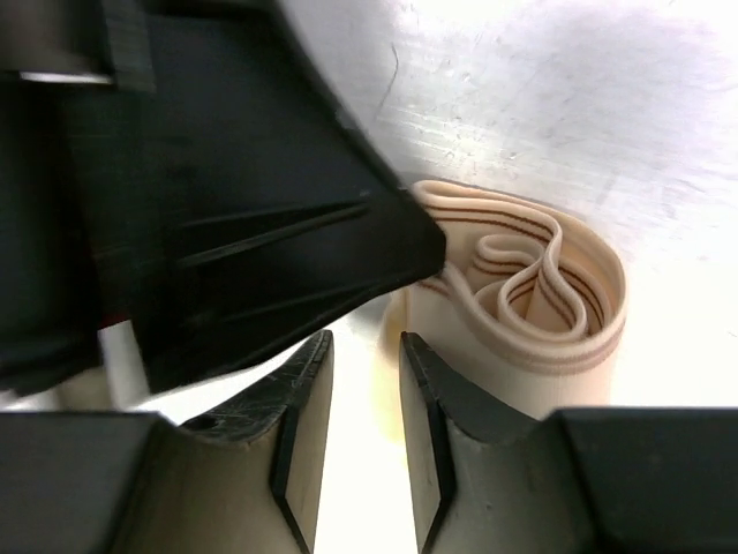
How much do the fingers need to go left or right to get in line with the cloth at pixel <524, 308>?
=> Should be 0.047 meters to the right.
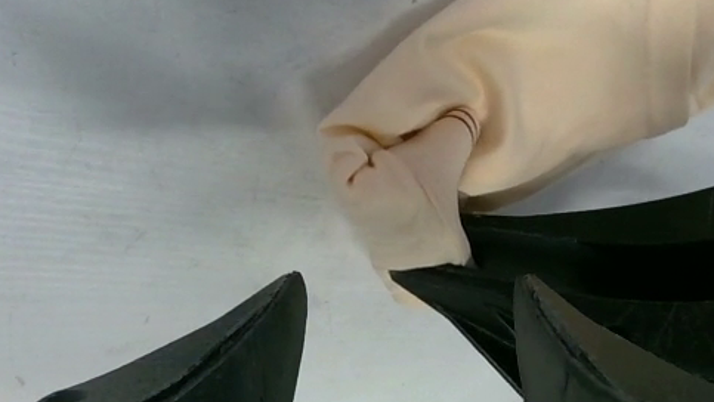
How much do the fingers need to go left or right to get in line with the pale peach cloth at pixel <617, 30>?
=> Should be 0.069 meters to the right.
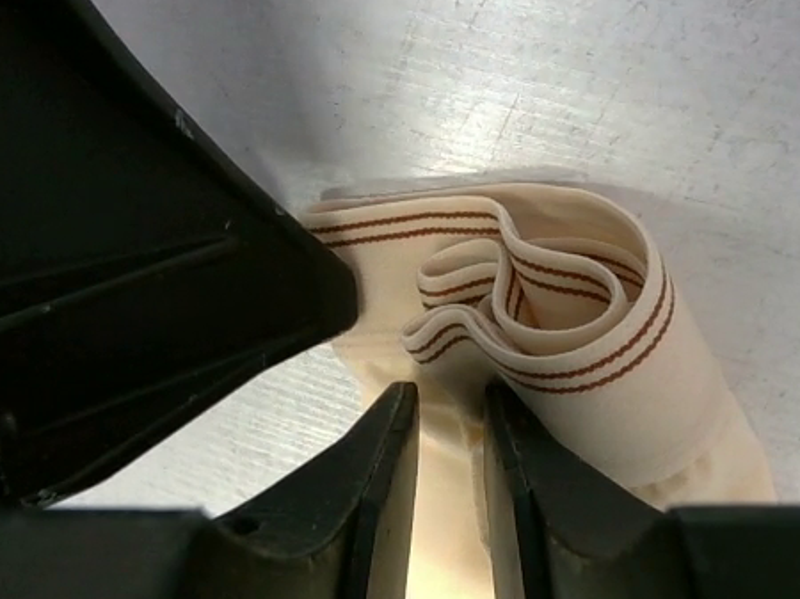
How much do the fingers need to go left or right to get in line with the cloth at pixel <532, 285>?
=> Should be 0.018 meters to the right.
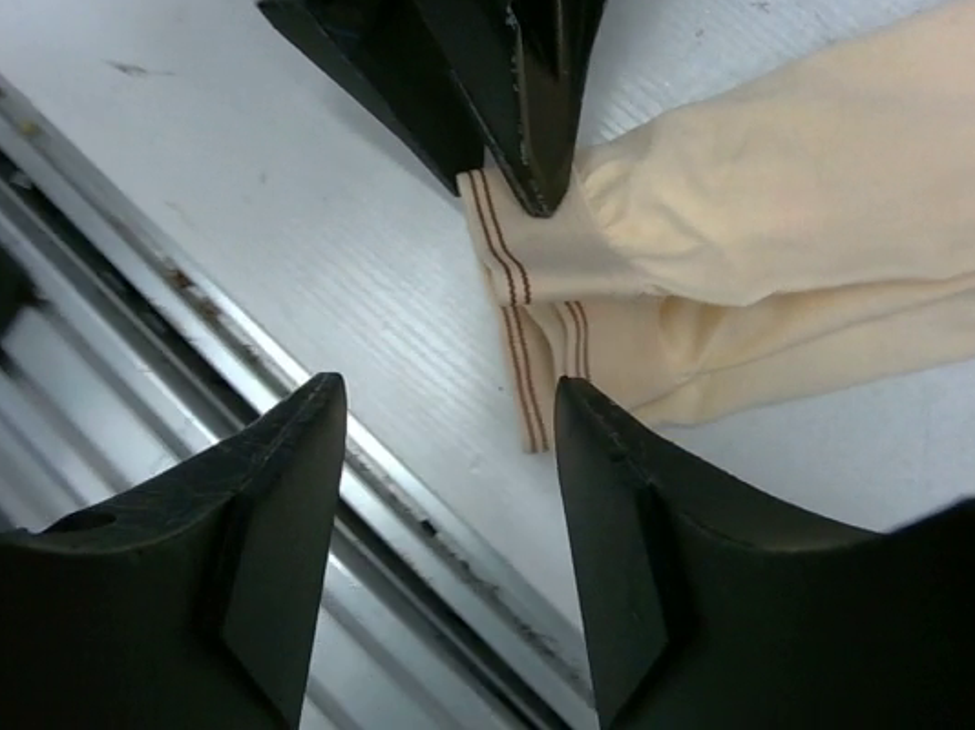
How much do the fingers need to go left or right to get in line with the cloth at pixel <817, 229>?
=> Should be 0.114 meters to the right.
